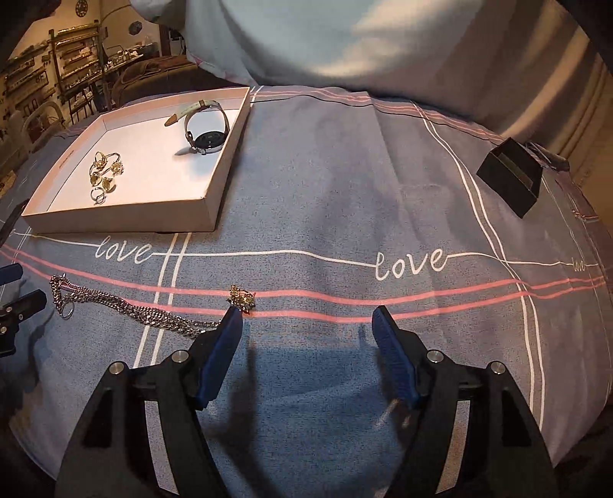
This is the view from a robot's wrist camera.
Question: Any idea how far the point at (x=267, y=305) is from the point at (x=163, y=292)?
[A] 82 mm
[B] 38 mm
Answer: [A]

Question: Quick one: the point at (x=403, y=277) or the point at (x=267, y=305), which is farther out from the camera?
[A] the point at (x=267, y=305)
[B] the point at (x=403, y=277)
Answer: [B]

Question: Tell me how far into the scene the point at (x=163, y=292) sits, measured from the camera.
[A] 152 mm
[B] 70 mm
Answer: [A]

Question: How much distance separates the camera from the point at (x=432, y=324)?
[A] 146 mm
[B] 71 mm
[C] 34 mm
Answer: [A]

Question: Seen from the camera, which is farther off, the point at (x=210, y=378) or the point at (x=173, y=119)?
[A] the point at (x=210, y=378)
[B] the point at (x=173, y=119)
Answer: [B]

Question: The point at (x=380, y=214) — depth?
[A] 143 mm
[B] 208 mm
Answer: [B]

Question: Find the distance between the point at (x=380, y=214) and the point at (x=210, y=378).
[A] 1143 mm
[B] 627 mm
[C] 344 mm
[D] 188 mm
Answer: [D]

